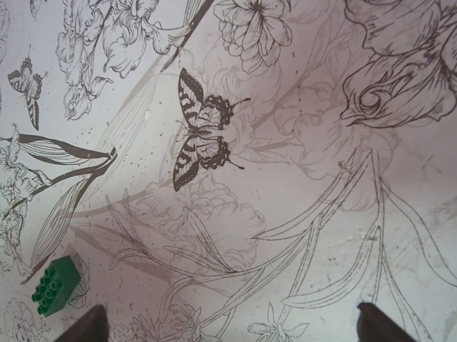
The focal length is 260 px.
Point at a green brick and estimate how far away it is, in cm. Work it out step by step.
Location: (59, 280)
Endpoints: (39, 313), (71, 260)
Size in the image = sqrt((71 - 39)**2 + (313 - 260)**2) = 62 px
Physical size ~ 6.7 cm
Depth = focal length * physical size / size in the image = 260 * 6.7 / 62 = 28.1 cm
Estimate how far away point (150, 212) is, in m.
0.232
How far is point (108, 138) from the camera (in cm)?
25.2
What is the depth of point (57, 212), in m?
0.306
